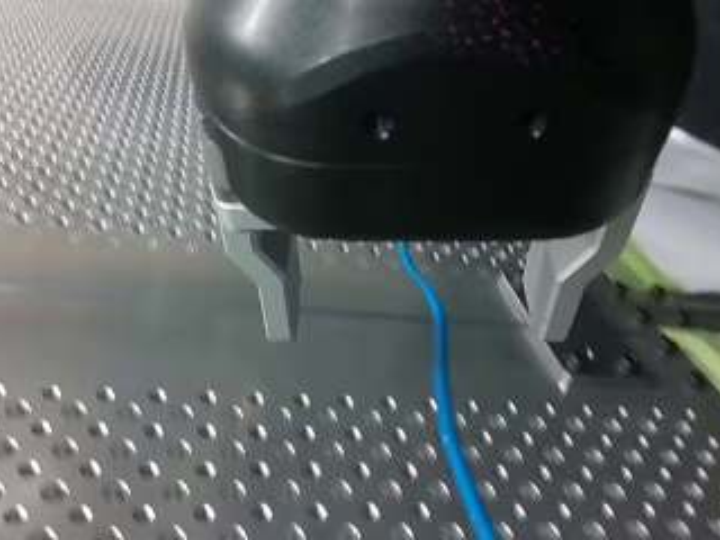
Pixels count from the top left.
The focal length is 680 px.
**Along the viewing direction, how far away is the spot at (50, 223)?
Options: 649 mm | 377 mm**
377 mm

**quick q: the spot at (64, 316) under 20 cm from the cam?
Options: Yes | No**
No

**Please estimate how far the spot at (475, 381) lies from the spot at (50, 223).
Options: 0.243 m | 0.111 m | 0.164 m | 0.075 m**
0.243 m

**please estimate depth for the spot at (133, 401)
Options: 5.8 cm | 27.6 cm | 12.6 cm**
27.6 cm

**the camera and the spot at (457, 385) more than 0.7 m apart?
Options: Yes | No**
No

